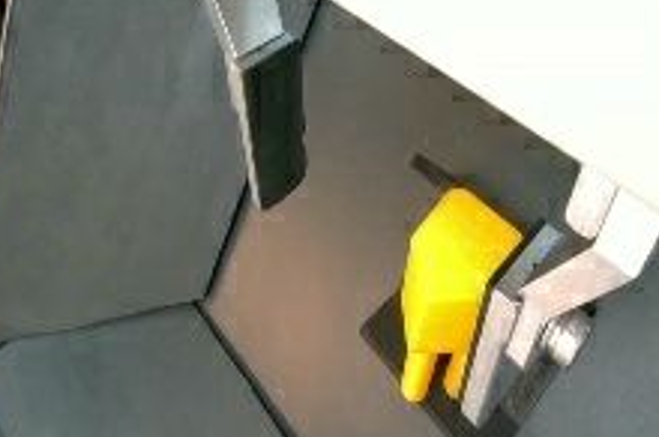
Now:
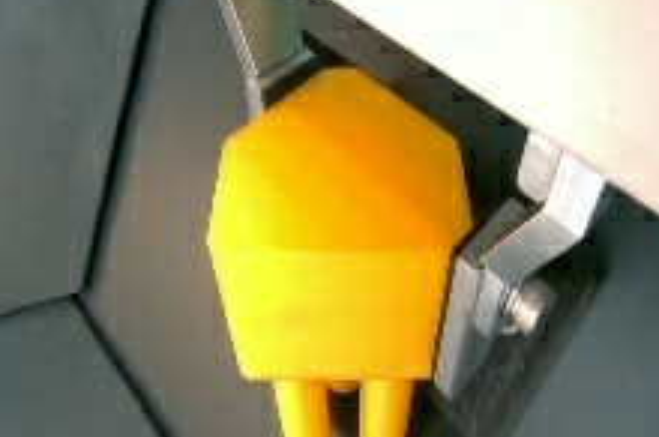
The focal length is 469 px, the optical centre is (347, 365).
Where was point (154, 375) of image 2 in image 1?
[262, 364]
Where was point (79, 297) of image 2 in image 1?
[199, 303]
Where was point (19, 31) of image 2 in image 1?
[188, 114]
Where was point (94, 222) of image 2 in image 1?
[220, 248]
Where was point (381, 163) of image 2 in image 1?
[475, 245]
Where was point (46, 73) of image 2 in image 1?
[202, 142]
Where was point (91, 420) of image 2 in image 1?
[213, 395]
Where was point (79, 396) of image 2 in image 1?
[203, 377]
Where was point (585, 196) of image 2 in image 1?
on the gripper
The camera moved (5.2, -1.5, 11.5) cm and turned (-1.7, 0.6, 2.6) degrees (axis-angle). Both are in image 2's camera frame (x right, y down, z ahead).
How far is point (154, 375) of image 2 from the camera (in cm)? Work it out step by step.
In image 1: (262, 364)
Lens distortion: small
Corrected for the turn = (262, 364) rotated by (1.7, -0.6, -2.6) degrees = (257, 354)
Disparity in x = 257 - 154 = 103 px
Pixels from centre = 257 - 347 = -90 px
Depth = (focal length · move right - pixels from centre · move ahead) / disparity = (469 · 5.2 - (-90) · 11.5) / 103 = (2438.8 - (-1035)) / 103 = 3473.8 / 103 = 33.7 cm
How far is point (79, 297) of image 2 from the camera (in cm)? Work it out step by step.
In image 1: (199, 303)
Lens distortion: small, but non-square pixels can throw off triangulation
Estimated depth ≈ 37.5 cm
